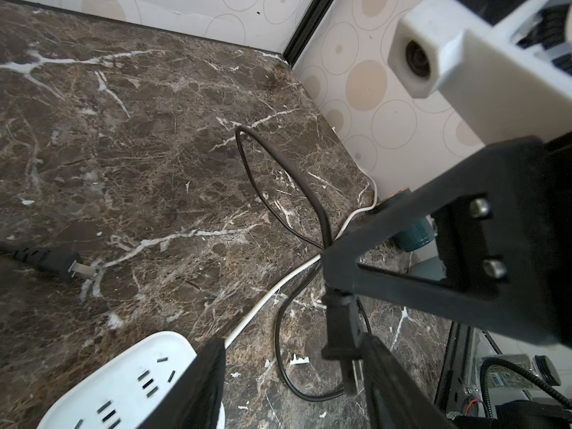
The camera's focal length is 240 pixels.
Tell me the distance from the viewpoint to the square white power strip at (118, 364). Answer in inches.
The camera is 6.7 inches from the square white power strip at (118, 364).
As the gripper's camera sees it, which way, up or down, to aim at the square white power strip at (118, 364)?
Camera frame says down.
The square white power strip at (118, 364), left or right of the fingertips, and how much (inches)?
Close to 4.9 inches to the left.
